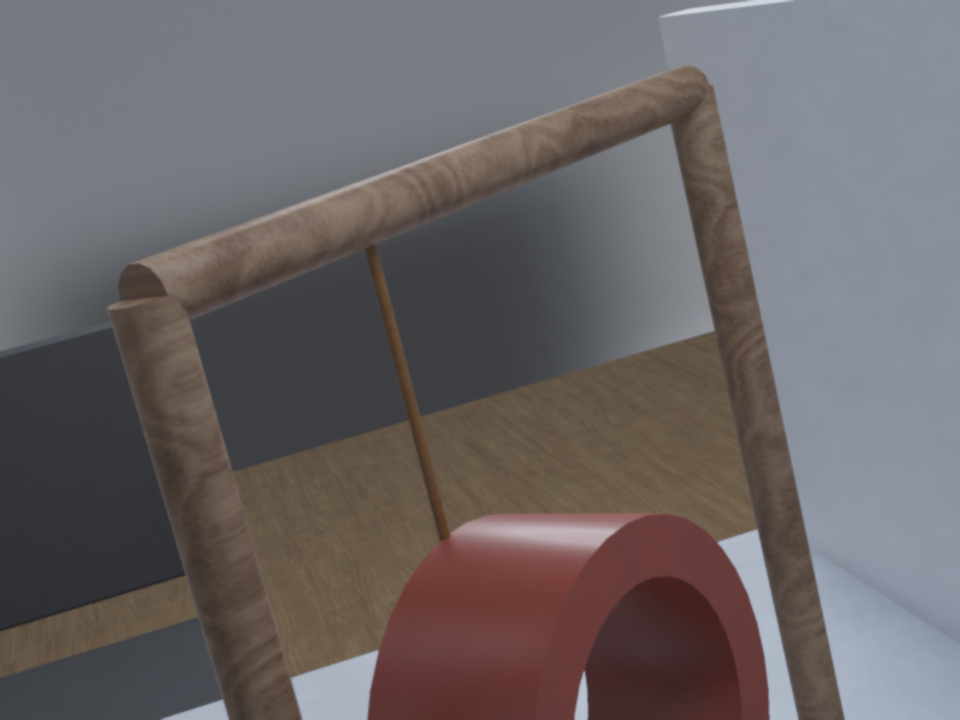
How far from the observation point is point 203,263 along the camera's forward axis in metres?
0.344

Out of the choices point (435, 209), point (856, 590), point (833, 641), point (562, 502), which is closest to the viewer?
point (435, 209)

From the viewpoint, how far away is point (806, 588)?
0.538 meters

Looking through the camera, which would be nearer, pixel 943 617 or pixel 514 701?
pixel 514 701

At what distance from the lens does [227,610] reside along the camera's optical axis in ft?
1.138

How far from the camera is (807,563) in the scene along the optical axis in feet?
1.765

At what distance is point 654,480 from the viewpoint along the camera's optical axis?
3.678 meters

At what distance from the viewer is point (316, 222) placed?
0.371m

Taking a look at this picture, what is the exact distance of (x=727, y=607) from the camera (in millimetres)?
422

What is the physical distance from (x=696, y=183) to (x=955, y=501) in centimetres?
30.8

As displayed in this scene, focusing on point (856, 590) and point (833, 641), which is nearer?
point (833, 641)

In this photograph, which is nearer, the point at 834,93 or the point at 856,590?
the point at 834,93

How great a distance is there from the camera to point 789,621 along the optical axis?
1.777 ft

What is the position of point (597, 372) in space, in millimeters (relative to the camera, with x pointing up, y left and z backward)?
(-36, -339, -4773)

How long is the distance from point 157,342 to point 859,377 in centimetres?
54.5

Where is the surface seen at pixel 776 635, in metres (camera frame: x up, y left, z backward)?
(-0.142, -0.153, -0.850)

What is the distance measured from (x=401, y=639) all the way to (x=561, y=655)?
0.042 meters

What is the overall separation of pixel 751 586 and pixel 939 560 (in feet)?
0.505

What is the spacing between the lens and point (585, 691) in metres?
0.840

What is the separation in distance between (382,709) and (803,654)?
207mm

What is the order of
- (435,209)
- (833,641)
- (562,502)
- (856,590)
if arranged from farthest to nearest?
(562,502), (856,590), (833,641), (435,209)

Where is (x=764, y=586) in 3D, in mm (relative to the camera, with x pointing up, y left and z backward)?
(-126, -158, -917)

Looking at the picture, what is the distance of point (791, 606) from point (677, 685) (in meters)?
0.115
